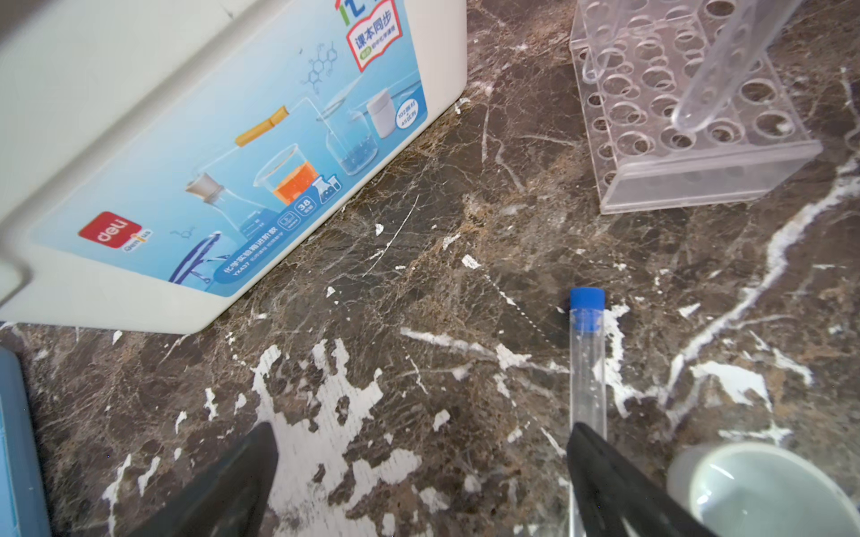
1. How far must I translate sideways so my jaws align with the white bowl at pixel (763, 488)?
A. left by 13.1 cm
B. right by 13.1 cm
B
